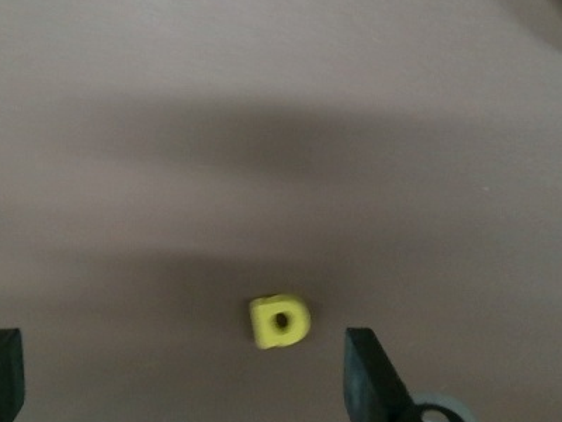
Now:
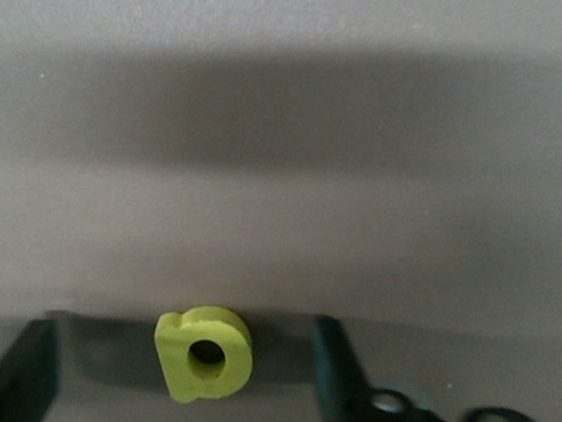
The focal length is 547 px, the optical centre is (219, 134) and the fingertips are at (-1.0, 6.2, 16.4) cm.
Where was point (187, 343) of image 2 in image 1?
[270, 314]
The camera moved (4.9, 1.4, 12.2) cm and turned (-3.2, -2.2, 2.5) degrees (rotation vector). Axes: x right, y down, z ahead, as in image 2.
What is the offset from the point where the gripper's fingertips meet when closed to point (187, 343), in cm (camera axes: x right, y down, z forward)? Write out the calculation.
Same point in image 1: (270, 314)
Lens distortion: small
Without the rotation = (270, 314) rotated by (3.2, 2.2, -2.5) degrees = (297, 279)
Shift in x = 297 - 187 = 110 px
Pixels from centre = 297 - 219 = 78 px
Depth = (focal length × move right - pixels from centre × move ahead) / shift = (547 × 4.9 - 78 × 12.2) / 110 = (2680.3 - 951.6) / 110 = 1728.7 / 110 = 15.7 cm
Right of the camera = (x - centre x) × depth / focal length = (187 - 219) × 15.7 / 547 = -0.9 cm
Down from the camera = (y - centre y) × depth / focal length = (343 - 134) × 15.7 / 547 = 6.0 cm
Offset = (right, down, depth) - fingertips = (-0.9, 6.0, 15.7) - (-1.0, 6.2, 16.4) = (0.1, -0.2, -0.7) cm
Is that point where the fingertips would close? yes
